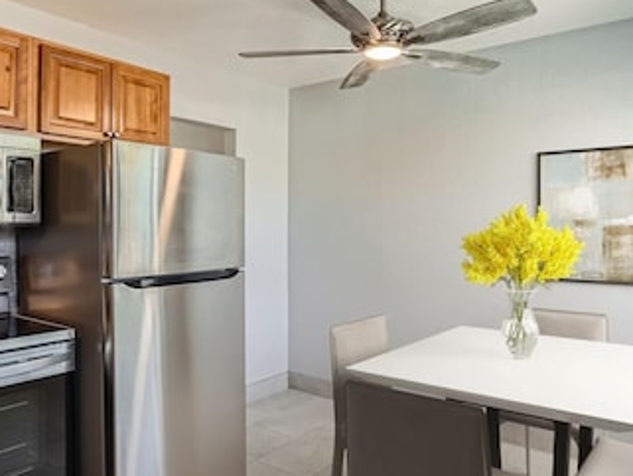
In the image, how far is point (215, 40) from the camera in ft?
10.5

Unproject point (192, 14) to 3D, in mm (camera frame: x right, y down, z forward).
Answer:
(-675, -1208, 2797)

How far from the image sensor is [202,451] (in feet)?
8.28

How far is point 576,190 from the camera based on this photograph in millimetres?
3077

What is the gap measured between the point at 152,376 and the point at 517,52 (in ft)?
9.17

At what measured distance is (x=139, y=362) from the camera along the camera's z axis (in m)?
2.24

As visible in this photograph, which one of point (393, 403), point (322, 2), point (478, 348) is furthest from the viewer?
point (478, 348)

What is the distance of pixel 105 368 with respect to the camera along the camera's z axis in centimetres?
217

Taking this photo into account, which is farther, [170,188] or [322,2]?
[170,188]

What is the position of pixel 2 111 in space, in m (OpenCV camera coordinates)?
(-1.40, -0.57, 2.30)

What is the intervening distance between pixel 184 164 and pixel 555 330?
1.98m

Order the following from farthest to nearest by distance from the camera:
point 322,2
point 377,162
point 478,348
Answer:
point 377,162, point 478,348, point 322,2

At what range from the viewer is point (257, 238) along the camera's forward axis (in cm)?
415

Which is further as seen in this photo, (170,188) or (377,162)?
(377,162)

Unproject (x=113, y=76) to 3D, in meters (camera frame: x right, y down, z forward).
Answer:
(-1.07, -0.85, 2.71)

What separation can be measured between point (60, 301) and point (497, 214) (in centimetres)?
255

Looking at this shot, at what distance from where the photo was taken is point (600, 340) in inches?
101

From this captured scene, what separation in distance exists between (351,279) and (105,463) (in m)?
2.27

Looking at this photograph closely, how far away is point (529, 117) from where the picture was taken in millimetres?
3236

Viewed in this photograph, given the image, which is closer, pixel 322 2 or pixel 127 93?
pixel 322 2

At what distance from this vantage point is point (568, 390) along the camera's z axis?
170 centimetres

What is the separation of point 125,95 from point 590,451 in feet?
8.89

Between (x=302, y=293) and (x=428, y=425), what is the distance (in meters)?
2.95
